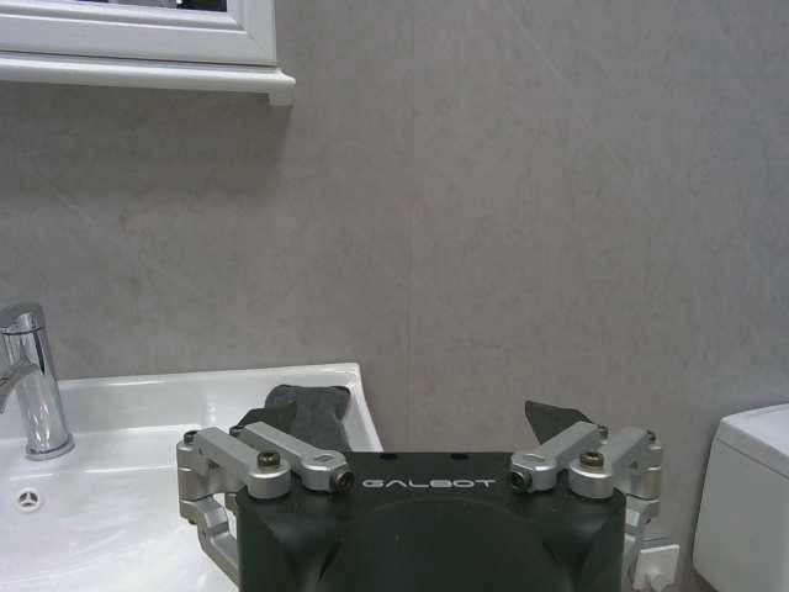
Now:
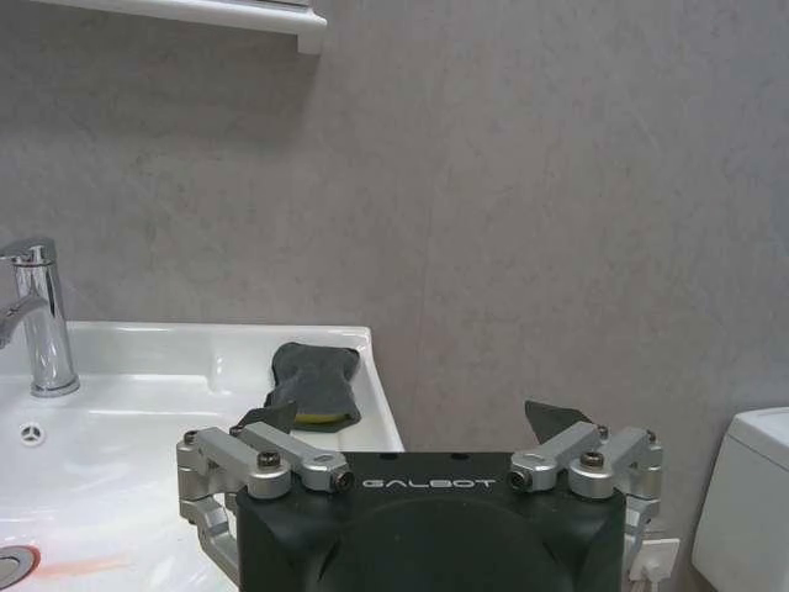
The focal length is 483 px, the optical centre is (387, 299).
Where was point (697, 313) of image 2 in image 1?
[675, 324]
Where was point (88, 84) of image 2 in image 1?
[66, 150]
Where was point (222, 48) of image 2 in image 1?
[196, 107]
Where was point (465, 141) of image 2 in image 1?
[438, 177]
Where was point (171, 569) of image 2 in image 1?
out of view
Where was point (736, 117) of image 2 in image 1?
[695, 136]
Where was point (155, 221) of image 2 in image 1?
[141, 276]
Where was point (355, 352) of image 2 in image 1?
[346, 389]
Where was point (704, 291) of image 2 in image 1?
[680, 302]
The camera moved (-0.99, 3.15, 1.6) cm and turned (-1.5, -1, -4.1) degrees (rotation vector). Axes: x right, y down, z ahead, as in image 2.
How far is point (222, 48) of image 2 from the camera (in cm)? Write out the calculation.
In image 1: (196, 107)
Lens distortion: small
Without the rotation = (196, 107) rotated by (1.5, 1, 4.1) degrees = (218, 81)
Parallax in y = 81 - 48 = 33 px
Pixels from centre = 81 - 299 = -218 px
Depth = (focal length · move down - pixels from centre · move ahead) / parallax = (483 · 3.15 - (-218) · 1.6) / 33 = (1521.45 - (-348.8)) / 33 = 1870.25 / 33 = 56.7 cm
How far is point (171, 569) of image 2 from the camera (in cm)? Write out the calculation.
In image 1: out of view, so can't triangulate
Depth ≈ 47.7 cm
